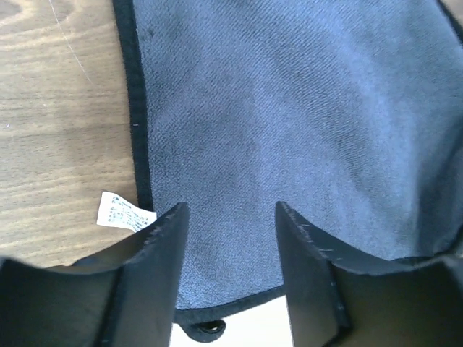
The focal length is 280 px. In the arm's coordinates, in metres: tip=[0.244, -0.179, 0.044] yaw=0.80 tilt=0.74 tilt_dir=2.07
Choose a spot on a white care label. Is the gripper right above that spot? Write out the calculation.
White care label: at (116, 212)
Spot straight below the gripper: (216, 191)
Offset right in the picture ≈ -0.061 m
Offset up in the picture ≈ -0.010 m
Picture right, in the arm's axes = (cos(yaw), sin(yaw)) = (cos(0.80), sin(0.80)) = (0.697, 0.717)
Picture up, in the arm's axes = (-sin(yaw), cos(yaw)) = (-0.717, 0.697)
Move = offset right × picture right + offset up × picture up = -0.061 × (0.697, 0.717) + (-0.010) × (-0.717, 0.697) = (-0.035, -0.051) m
Goal = tip + move = (0.244, -0.179) + (-0.035, -0.051) = (0.209, -0.230) m
Distance to move = √((-0.035)² + (-0.051)²) = 0.062 m
Lined up (within 0.02 m)? 0.062 ≥ 0.02, so no
